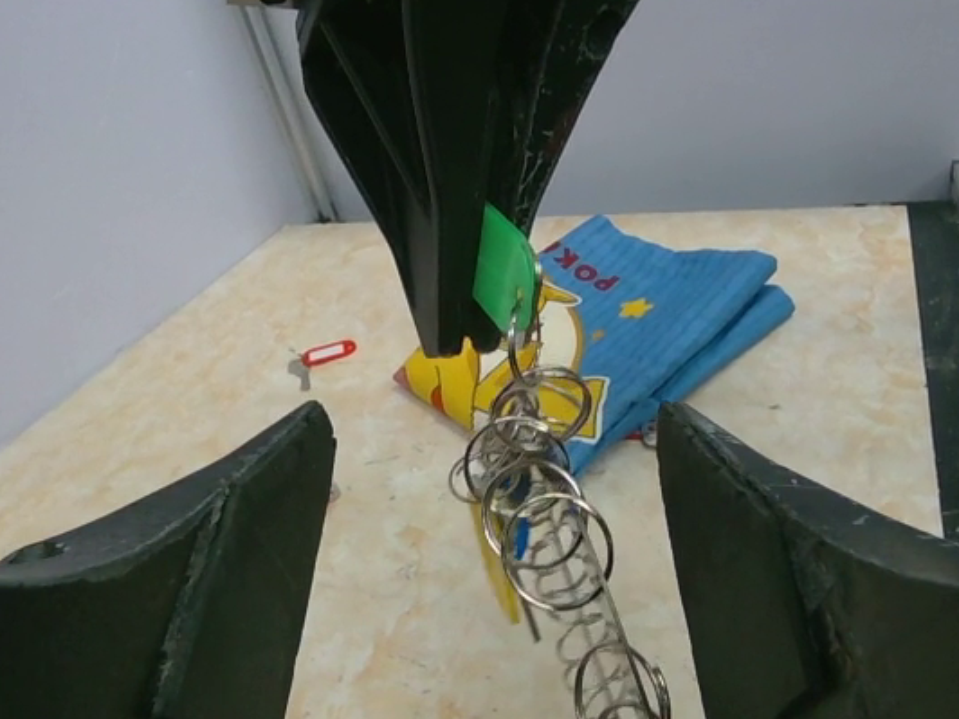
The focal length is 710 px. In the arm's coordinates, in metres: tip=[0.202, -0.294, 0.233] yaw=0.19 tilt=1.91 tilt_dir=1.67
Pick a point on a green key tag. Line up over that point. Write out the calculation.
Green key tag: at (507, 280)
Going straight down, the gripper lands at: (509, 466)
Offset right in the image ≈ 0.011 m
Offset up in the image ≈ 0.007 m
Image right, in the arm's axes = (cos(yaw), sin(yaw)) = (cos(0.19), sin(0.19)) = (0.982, 0.189)
Image up, in the arm's axes = (-sin(yaw), cos(yaw)) = (-0.189, 0.982)
Move = offset right · image right + offset up · image up = 0.011 · (0.982, 0.189) + 0.007 · (-0.189, 0.982) = (0.009, 0.009) m
New position = tip + move = (0.202, -0.294) + (0.009, 0.009) = (0.211, -0.285) m
Distance to move = √(0.009² + 0.009²) = 0.013 m
Lined up already (within 0.02 m)? 0.013 < 0.02, so yes
